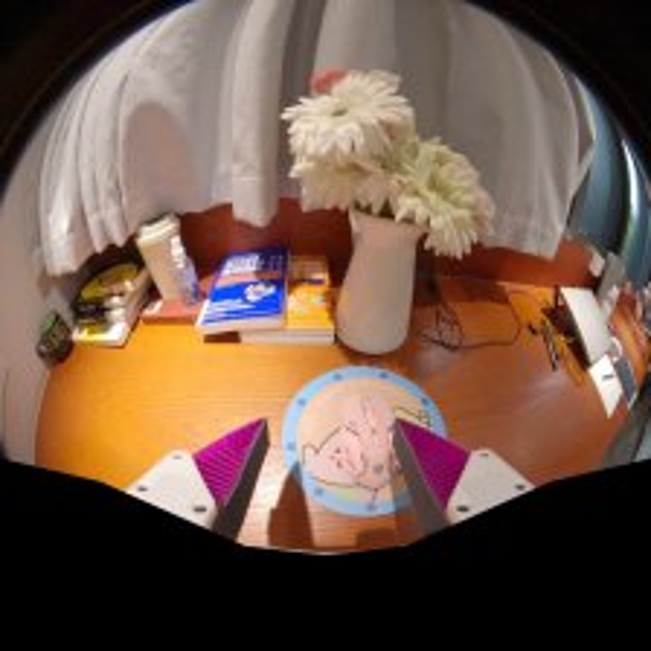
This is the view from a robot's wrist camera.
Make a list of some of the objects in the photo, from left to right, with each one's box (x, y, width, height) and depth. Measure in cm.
- paper cup: [134, 212, 46, 87]; 33.2 cm
- small clear bottle: [171, 235, 30, 70]; 37.1 cm
- blue book: [195, 244, 96, 90]; 41.6 cm
- orange book: [241, 256, 93, 90]; 40.1 cm
- white flower: [282, 73, 131, 93]; 14.7 cm
- round blue placemat: [282, 366, 163, 151]; 28.3 cm
- white flower: [291, 163, 72, 49]; 23.0 cm
- white vase: [334, 212, 93, 143]; 34.8 cm
- white flower: [395, 140, 99, 119]; 20.3 cm
- black cable: [410, 270, 113, 82]; 48.0 cm

